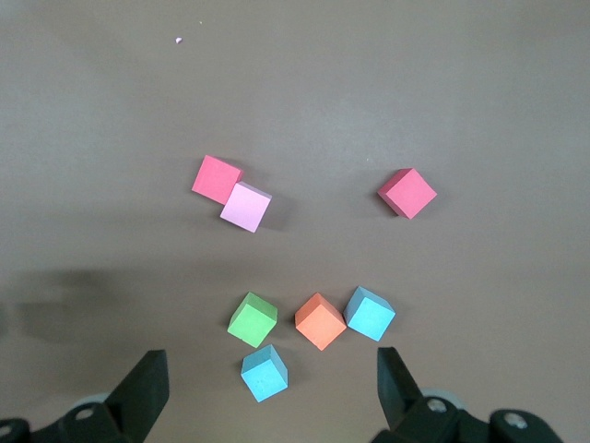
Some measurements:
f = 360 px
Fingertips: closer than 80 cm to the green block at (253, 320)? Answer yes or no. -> yes
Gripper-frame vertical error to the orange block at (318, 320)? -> 15.1 cm down
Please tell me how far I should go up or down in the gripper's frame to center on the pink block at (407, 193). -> 6.0 cm up
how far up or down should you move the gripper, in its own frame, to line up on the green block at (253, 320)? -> 15.0 cm down
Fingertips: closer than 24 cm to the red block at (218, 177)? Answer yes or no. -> no
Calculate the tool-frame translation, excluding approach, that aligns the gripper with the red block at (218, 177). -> 10.7 cm left, 8.4 cm up
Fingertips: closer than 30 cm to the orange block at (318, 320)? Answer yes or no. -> no
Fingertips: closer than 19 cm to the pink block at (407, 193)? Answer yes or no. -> no
